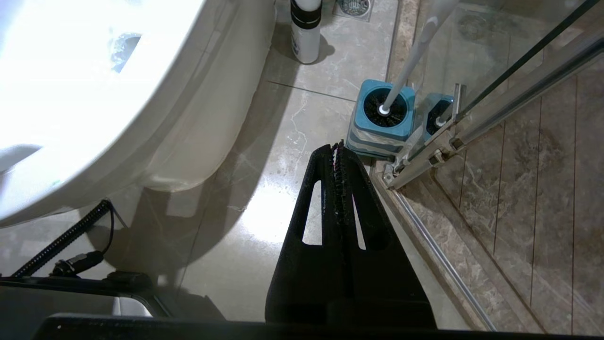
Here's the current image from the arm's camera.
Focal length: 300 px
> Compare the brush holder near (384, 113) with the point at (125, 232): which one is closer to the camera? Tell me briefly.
Closer: the brush holder near (384, 113)
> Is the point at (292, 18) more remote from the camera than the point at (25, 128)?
yes
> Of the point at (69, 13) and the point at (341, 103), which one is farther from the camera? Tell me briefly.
The point at (341, 103).
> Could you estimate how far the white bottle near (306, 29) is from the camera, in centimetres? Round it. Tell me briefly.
Maybe 61 cm.
